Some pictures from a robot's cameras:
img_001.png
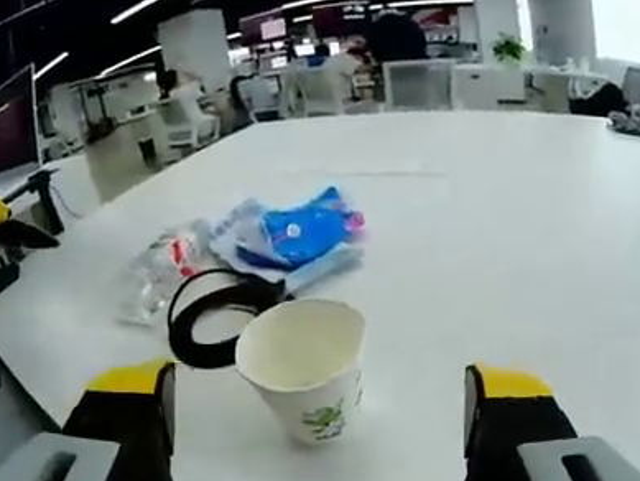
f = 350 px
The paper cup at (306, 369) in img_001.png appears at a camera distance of 23.1cm.
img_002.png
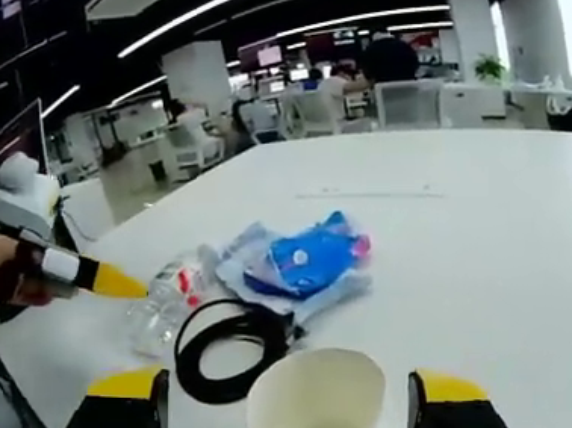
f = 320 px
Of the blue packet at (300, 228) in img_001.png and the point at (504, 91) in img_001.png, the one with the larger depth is the point at (504, 91) in img_001.png.
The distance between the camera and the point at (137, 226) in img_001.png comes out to 57.5cm.
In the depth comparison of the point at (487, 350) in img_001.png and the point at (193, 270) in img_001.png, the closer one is the point at (487, 350) in img_001.png.
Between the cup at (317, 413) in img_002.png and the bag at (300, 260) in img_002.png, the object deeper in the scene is the bag.
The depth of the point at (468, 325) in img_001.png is 27.0cm.
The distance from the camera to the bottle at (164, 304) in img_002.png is 31.8cm.
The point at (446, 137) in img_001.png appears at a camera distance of 76.5cm.
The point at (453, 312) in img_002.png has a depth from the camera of 26.5cm.
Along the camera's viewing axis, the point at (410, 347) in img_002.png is 24.3cm out.
